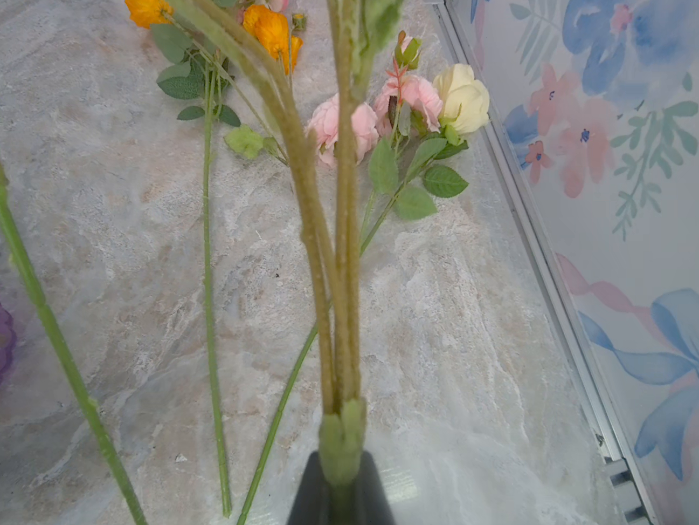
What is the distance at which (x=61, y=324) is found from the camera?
0.314m

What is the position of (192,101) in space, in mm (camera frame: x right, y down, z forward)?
(-178, -170, 404)

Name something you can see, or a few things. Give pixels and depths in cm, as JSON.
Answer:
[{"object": "fuzzy spray", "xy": [345, 277], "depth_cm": 8.3}]

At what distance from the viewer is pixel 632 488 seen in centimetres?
36.1

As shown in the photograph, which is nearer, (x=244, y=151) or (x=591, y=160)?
(x=244, y=151)

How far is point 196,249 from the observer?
352 mm

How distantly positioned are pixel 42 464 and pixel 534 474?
417 millimetres

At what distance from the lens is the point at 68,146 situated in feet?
1.196

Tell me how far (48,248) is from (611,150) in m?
0.553

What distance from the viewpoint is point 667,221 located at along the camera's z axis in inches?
13.01

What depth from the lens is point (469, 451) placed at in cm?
33.2

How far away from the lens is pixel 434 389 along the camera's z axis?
0.344 m

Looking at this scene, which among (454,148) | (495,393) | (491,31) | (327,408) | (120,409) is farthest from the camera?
(491,31)

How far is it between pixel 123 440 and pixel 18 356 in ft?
0.378

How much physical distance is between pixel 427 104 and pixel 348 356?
350 millimetres

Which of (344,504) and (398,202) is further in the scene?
(398,202)

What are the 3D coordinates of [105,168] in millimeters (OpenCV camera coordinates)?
(-249, -90, 363)

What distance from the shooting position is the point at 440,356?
1.165 ft
